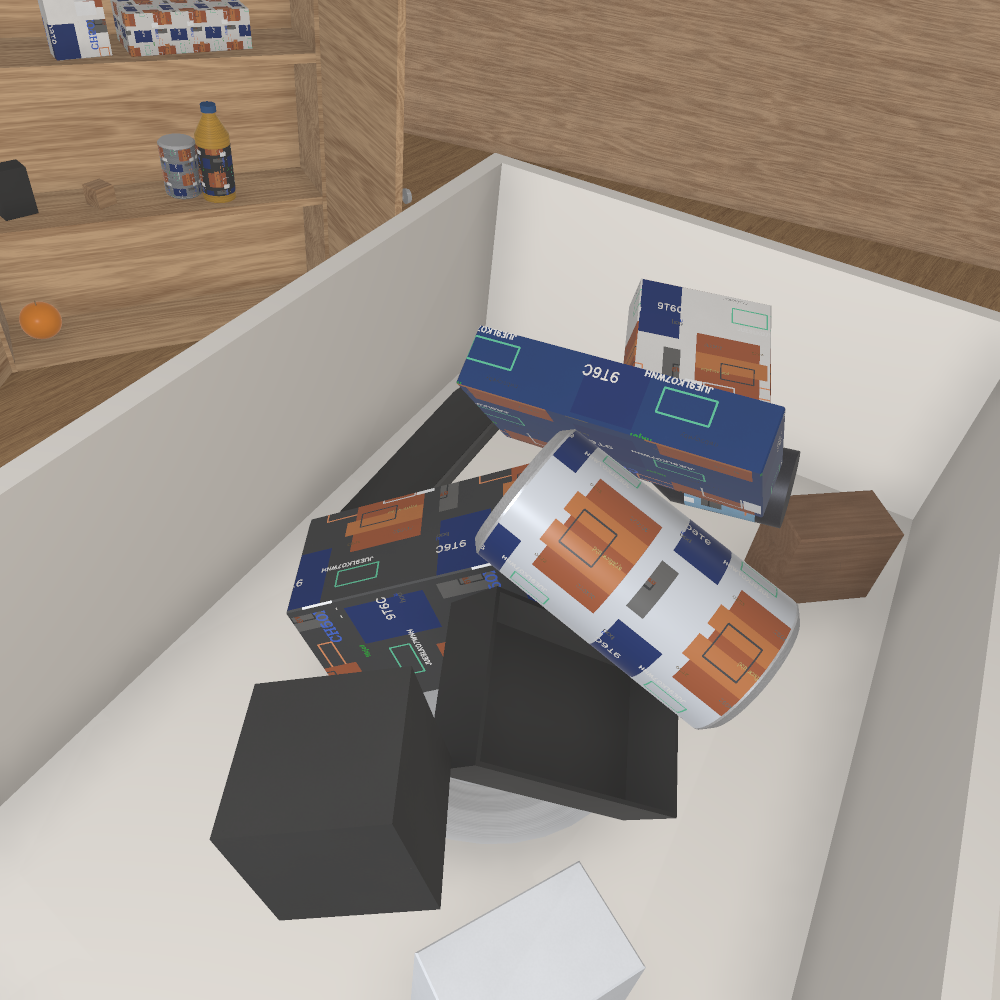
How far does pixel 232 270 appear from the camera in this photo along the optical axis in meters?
2.040

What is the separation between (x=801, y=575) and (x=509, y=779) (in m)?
0.283

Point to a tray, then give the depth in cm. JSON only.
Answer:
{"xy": [551, 714], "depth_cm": 40.2}

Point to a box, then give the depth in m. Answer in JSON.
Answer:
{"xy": [701, 338], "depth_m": 0.510}

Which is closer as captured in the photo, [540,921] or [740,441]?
[540,921]

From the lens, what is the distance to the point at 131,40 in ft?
4.994

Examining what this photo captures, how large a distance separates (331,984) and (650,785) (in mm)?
169

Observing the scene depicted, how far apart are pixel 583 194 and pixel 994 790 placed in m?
0.470

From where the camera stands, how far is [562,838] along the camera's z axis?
0.438 metres

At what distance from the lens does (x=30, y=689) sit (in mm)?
408

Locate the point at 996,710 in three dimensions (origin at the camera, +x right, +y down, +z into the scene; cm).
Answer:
(18.5, 7.9, 31.7)

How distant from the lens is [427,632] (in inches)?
16.35

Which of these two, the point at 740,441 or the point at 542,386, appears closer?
the point at 740,441

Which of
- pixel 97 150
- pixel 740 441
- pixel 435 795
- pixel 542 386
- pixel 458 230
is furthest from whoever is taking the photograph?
pixel 97 150

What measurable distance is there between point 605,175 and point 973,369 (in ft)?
8.069

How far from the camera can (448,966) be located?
31.9 cm

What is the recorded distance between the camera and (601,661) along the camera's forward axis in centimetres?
43.3

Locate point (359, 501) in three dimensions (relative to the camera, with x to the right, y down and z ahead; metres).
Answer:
(-0.095, 0.001, 0.578)

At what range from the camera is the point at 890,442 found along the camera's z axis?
61.6cm
